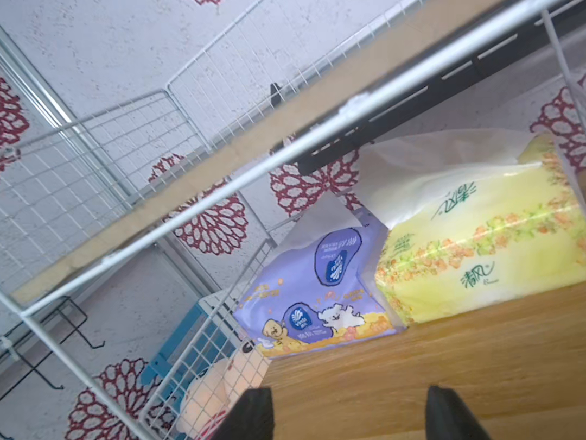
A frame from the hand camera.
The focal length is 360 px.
### How far are the tips of the gripper jaws from the yellow-green pack seen at <490, 245>?
about 132 mm

